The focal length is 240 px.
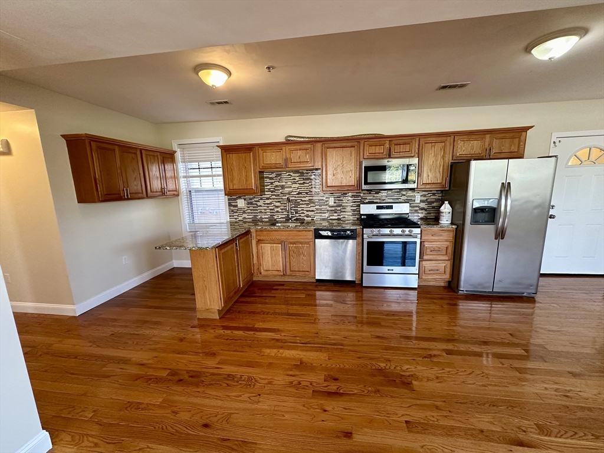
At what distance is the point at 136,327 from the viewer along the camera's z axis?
2.61 metres

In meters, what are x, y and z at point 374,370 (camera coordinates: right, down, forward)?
(0.58, 1.15, 1.89)

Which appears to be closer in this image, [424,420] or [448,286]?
[424,420]

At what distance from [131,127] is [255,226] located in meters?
2.52

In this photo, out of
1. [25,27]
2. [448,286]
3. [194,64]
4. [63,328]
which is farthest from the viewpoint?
[448,286]

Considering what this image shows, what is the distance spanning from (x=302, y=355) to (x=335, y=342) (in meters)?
0.36

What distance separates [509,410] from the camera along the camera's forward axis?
1.53 m

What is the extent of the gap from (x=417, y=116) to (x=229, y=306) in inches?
156

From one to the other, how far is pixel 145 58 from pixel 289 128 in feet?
7.50

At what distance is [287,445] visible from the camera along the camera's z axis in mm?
1362

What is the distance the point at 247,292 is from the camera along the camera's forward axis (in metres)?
3.44

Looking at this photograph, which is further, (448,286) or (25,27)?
(448,286)

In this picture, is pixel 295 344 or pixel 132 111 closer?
pixel 295 344

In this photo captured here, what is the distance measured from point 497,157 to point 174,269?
18.5 ft

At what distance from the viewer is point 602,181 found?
11.4 ft

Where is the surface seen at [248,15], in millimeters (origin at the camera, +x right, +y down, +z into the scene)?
(-277, -1094, 1224)

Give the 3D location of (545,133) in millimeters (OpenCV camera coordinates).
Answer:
(3660, -1394, 3539)

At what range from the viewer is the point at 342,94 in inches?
117

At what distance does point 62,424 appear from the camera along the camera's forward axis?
5.01 ft

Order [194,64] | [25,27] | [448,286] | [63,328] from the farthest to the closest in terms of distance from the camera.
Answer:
[448,286] > [63,328] > [194,64] > [25,27]

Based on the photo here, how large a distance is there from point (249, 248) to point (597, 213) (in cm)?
529

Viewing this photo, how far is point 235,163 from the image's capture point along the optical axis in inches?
150

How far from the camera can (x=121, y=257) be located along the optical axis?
3.57 meters
